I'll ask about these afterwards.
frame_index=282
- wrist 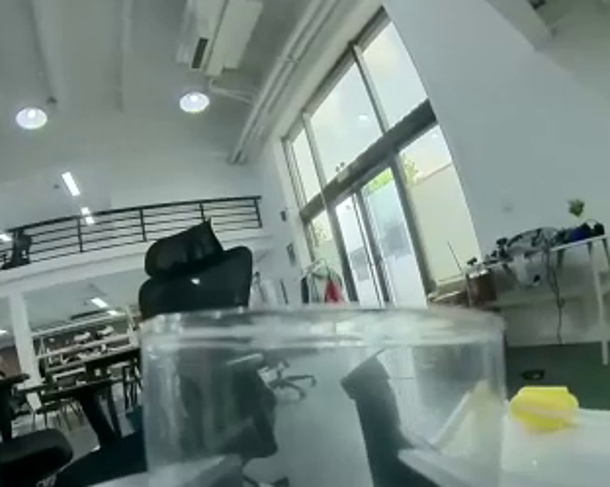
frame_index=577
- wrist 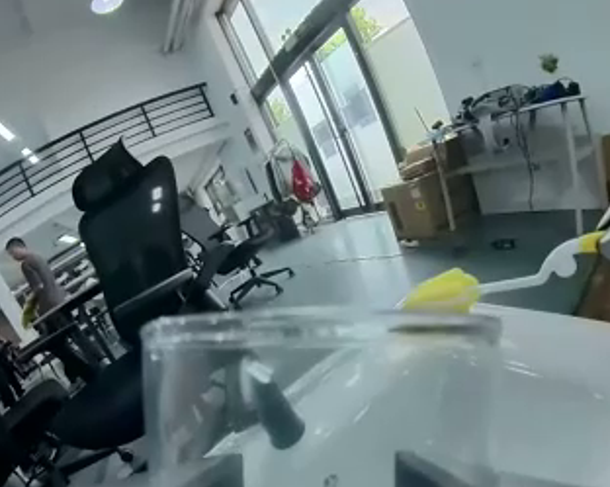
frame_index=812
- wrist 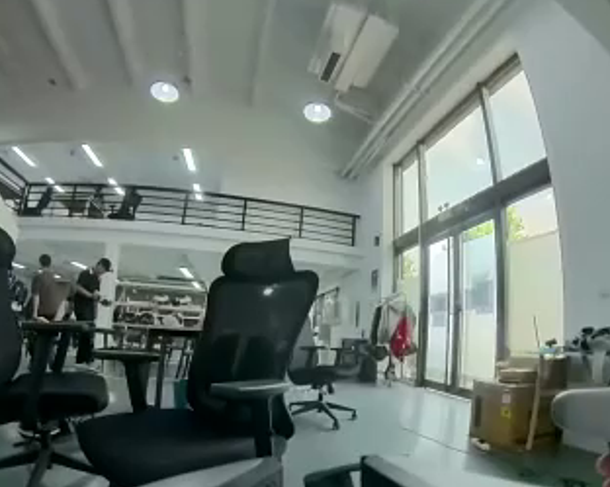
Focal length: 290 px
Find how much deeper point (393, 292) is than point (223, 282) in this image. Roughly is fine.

4.0 m

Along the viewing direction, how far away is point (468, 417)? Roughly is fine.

2.4 m

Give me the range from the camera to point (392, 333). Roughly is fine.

4.3 m

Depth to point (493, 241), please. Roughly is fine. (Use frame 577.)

1.7 m

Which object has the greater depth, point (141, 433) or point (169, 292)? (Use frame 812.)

Point (169, 292)

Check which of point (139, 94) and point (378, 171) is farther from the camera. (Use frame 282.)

Point (139, 94)

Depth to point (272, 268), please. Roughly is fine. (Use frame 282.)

6.5 m

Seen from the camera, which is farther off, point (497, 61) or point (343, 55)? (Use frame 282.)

Point (343, 55)

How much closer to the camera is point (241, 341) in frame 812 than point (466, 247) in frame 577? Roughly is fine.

0.8 m

